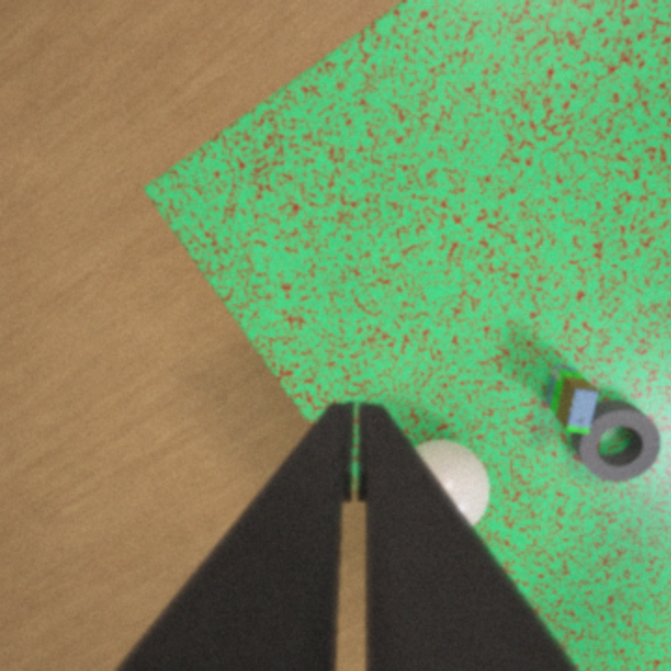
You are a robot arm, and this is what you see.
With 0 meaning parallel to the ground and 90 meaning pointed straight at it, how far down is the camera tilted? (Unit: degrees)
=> 74 deg
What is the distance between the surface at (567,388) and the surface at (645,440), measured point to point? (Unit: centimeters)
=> 8.0 centimeters
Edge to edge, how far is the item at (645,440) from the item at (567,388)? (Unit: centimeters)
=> 1.4 centimeters
